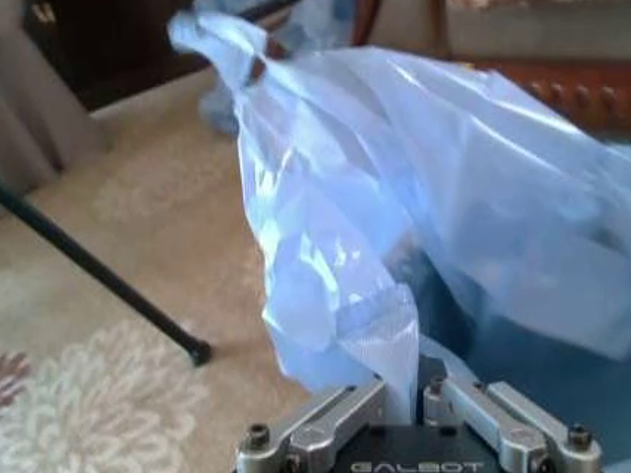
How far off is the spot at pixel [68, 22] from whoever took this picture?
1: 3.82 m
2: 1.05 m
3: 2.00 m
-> 3: 2.00 m
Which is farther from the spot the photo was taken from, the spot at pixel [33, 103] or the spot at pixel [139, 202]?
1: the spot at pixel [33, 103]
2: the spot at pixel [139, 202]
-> 1: the spot at pixel [33, 103]
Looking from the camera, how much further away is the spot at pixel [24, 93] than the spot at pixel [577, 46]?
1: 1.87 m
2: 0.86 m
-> 2: 0.86 m
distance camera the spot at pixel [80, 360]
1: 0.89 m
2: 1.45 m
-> 1: 0.89 m
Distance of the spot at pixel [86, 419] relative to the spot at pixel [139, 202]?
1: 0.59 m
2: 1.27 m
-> 1: 0.59 m
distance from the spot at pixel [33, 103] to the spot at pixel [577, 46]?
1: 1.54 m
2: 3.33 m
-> 1: 1.54 m
